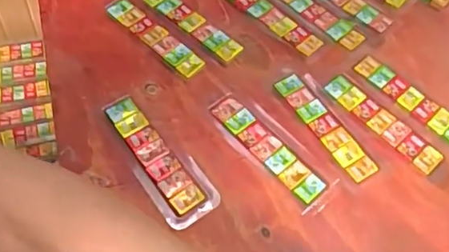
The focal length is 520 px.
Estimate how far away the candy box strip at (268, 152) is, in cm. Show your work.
Edge pixels: (218, 102), (319, 198)
Real size: about 12.0 cm
Apparent size = sqrt((319 - 218)^2 + (198 - 102)^2) = 139 px
Depth = focal length * real size / apparent size = 520 * 12.0 / 139 = 44.9 cm
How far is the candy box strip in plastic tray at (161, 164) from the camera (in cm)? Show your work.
Edge pixels: (112, 102), (200, 219)
Real size: about 12.2 cm
Apparent size = sqrt((200 - 112)^2 + (219 - 102)^2) = 146 px
Depth = focal length * real size / apparent size = 520 * 12.2 / 146 = 43.5 cm
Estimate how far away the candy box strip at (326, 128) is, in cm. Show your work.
Edge pixels: (283, 77), (368, 178)
Real size: about 11.7 cm
Apparent size = sqrt((368 - 283)^2 + (178 - 77)^2) = 132 px
Depth = focal length * real size / apparent size = 520 * 11.7 / 132 = 46.1 cm
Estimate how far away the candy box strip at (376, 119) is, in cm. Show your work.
Edge pixels: (330, 80), (437, 167)
Real size: about 12.4 cm
Apparent size = sqrt((437 - 330)^2 + (167 - 80)^2) = 138 px
Depth = focal length * real size / apparent size = 520 * 12.4 / 138 = 46.7 cm
